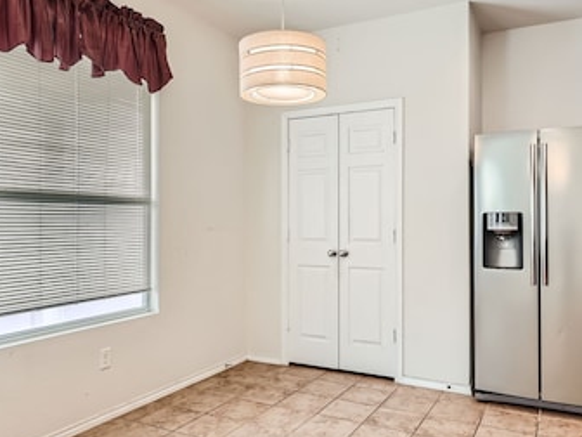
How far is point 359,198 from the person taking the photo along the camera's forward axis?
3.88m

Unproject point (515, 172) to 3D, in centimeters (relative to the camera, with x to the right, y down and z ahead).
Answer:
(145, -30, 320)

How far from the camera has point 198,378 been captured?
3740mm

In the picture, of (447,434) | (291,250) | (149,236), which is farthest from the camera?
(291,250)

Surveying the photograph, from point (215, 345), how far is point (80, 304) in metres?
1.32

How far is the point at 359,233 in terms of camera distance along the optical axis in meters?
3.88

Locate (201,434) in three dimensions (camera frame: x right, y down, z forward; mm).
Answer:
(-499, 1212, 2811)

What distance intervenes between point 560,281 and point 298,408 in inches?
72.1

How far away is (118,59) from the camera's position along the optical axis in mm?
2975

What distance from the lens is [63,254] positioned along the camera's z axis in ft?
9.13

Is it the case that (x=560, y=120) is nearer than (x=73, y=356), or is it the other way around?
(x=73, y=356)

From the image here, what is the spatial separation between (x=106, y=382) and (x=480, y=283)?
246cm

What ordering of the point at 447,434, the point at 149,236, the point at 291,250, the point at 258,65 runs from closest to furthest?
the point at 258,65
the point at 447,434
the point at 149,236
the point at 291,250

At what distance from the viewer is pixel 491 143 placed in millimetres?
3263

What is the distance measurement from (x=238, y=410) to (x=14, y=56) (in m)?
2.38

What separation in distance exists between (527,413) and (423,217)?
4.71ft

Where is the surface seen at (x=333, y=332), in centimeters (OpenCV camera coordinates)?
(34, 91, 399)

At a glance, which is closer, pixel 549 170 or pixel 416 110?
pixel 549 170

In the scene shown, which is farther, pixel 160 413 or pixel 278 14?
pixel 278 14

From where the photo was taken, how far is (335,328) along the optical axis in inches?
157

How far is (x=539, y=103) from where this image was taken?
12.7 ft

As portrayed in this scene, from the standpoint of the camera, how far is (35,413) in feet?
8.53

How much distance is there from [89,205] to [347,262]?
6.43 feet
